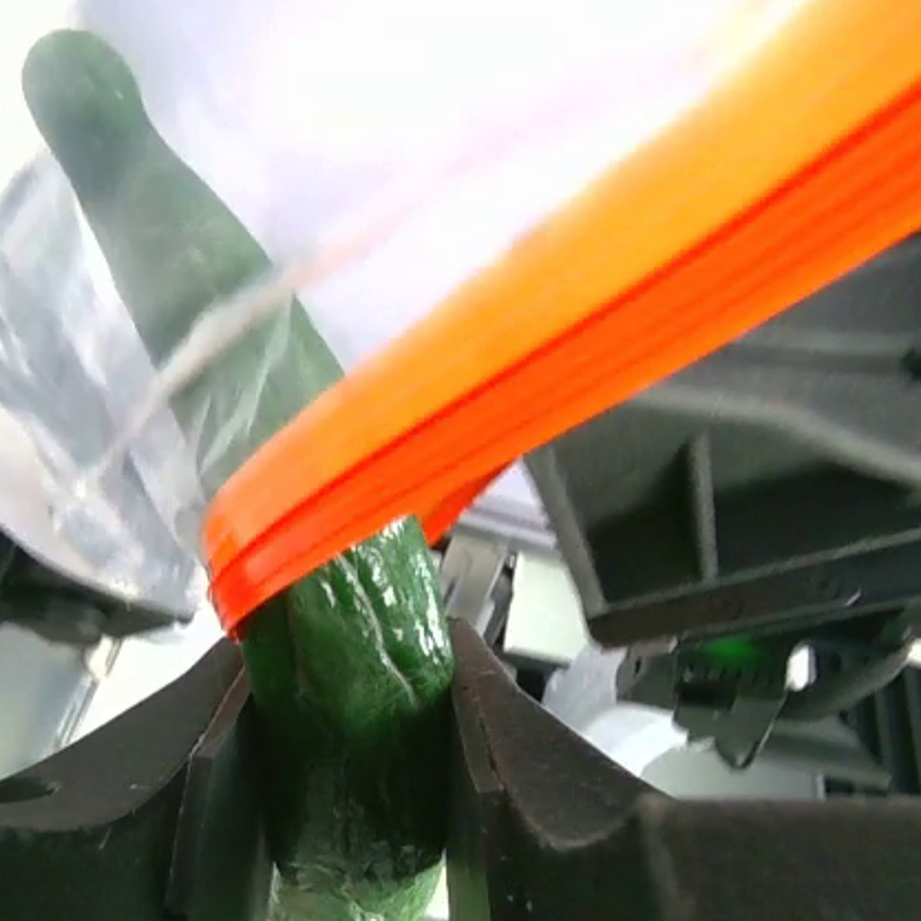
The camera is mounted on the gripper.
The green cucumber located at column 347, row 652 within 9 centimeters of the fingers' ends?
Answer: Yes
